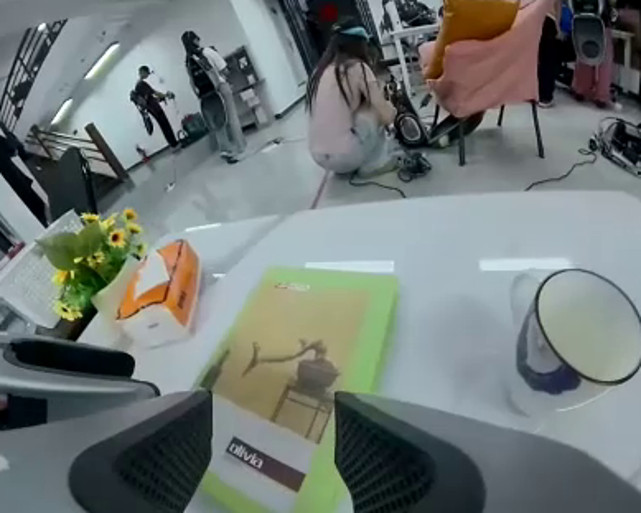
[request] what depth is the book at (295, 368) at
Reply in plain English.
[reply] Somewhere near 0.202 m.
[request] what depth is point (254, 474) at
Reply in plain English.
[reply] Somewhere near 0.142 m.
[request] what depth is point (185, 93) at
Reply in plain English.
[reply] Somewhere near 3.599 m.
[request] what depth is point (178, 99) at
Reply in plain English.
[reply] Somewhere near 3.685 m.
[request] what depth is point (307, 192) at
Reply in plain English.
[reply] Somewhere near 1.497 m.
